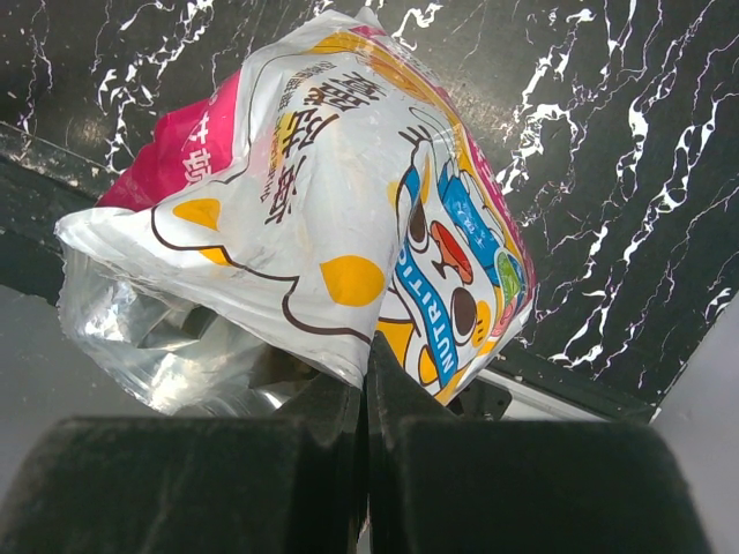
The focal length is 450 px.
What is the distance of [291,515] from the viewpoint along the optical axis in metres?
0.032

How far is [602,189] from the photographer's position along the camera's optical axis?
414mm

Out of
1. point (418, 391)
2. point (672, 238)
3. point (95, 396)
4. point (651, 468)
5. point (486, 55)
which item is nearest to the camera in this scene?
point (651, 468)

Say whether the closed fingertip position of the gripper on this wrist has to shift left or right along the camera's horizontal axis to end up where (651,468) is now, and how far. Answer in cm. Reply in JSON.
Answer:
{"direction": "right", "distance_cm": 2.1}

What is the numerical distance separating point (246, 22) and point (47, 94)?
0.189m

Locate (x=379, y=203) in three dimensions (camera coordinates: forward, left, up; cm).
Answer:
(14.4, -0.3, 2.5)

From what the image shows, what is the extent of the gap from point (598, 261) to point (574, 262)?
0.023 meters

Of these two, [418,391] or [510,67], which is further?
[510,67]

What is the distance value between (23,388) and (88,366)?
0.080m

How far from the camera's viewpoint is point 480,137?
402 millimetres

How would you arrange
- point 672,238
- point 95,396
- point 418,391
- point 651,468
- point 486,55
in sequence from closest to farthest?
point 651,468
point 418,391
point 486,55
point 672,238
point 95,396

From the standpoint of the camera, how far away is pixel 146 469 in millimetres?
31

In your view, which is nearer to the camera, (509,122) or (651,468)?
(651,468)

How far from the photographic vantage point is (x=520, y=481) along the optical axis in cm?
3.1

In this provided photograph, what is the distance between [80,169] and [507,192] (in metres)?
0.397

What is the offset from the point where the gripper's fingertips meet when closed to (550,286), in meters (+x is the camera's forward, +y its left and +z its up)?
(0.293, -0.178, 0.015)

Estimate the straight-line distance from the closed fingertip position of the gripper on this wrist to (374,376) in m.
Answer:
0.048

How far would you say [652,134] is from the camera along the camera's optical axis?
0.400 meters

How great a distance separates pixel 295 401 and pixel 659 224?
0.449 metres

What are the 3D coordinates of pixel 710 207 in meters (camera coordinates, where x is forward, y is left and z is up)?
(0.418, -0.318, 0.070)

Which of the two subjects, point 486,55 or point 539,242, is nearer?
point 486,55

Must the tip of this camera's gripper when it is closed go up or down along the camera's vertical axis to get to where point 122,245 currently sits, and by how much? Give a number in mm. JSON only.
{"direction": "up", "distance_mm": 31}

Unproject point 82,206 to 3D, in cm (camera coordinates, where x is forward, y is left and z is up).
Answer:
(42.8, 27.4, 7.2)

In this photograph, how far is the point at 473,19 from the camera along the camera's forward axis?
14.75 inches

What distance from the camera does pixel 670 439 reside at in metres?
0.492

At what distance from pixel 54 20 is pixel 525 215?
0.443 meters

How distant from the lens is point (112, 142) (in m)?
0.406
